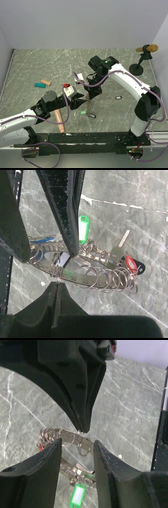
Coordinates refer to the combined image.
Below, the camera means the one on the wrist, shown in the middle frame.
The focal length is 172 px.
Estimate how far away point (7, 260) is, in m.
0.357
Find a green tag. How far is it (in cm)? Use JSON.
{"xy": [83, 223], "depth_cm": 29.6}
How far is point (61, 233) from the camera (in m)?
0.097
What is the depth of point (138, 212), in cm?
27.2
